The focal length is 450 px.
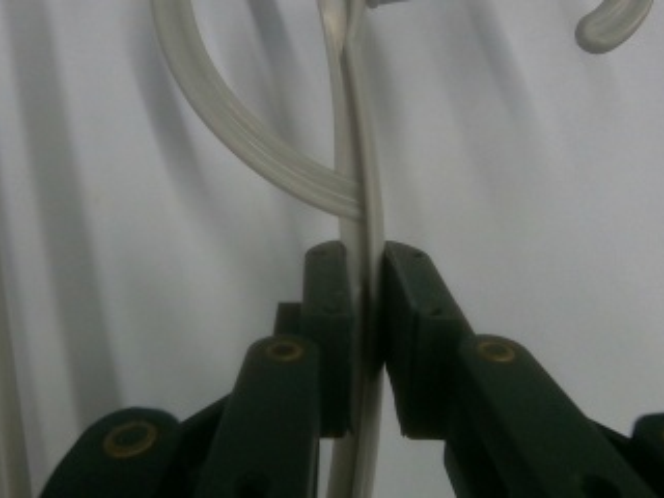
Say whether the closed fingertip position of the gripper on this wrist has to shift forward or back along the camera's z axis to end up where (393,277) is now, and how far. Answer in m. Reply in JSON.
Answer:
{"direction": "back", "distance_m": 0.026}

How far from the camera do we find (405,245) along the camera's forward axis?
0.308 feet

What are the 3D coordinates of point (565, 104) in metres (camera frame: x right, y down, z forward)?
(0.088, -0.054, 0.171)

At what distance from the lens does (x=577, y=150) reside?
16.9cm

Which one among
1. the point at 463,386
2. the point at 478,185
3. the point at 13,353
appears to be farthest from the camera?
the point at 478,185

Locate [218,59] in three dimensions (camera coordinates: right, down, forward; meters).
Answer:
(-0.036, -0.060, 0.142)

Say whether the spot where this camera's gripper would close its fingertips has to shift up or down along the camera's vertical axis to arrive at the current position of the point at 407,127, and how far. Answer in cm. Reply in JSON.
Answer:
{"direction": "up", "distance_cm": 4.8}

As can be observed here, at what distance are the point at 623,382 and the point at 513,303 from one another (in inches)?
1.93

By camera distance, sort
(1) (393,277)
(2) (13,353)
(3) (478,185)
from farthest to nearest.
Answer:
(3) (478,185) > (2) (13,353) > (1) (393,277)

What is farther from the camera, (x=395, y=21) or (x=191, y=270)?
(x=395, y=21)

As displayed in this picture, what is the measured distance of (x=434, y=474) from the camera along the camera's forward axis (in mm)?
131

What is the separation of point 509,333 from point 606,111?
9.7cm

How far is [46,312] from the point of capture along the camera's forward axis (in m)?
0.121

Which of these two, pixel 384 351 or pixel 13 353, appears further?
pixel 13 353

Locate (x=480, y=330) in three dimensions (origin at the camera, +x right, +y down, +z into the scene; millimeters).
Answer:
(49, 27, 149)

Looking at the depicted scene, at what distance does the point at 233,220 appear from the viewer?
136 millimetres

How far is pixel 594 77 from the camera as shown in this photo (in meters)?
0.176

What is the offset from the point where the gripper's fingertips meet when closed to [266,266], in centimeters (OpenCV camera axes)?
(-2.6, -0.1, 2.4)

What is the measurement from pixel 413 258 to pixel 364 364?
0.023 metres

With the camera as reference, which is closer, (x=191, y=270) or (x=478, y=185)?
(x=191, y=270)

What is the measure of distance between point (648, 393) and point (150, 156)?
18.5 centimetres

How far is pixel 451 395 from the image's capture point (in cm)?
7.4

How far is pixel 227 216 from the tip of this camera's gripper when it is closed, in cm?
4.7

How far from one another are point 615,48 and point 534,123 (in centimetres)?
5.3

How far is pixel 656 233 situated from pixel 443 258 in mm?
89

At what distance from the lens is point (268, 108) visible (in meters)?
0.144

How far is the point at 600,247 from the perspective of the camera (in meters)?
0.165
